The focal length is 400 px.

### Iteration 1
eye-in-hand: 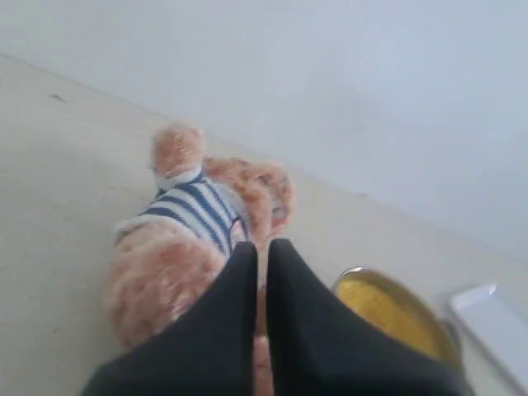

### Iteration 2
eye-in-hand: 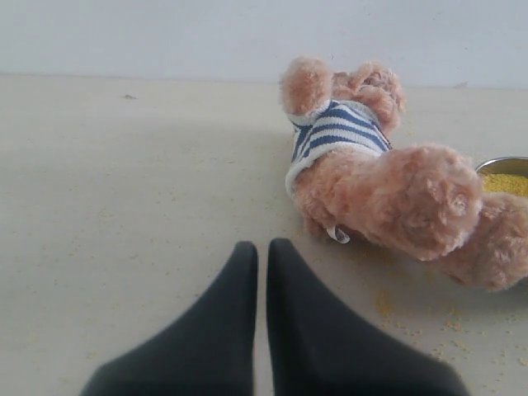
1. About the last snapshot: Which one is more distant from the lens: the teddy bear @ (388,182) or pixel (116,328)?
Pixel (116,328).
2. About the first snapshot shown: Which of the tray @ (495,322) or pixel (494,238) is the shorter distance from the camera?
The tray @ (495,322).
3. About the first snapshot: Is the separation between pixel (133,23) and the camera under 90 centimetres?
Yep.
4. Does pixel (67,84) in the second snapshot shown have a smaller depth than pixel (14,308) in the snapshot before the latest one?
Nope.
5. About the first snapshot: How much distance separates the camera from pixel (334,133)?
68 centimetres.
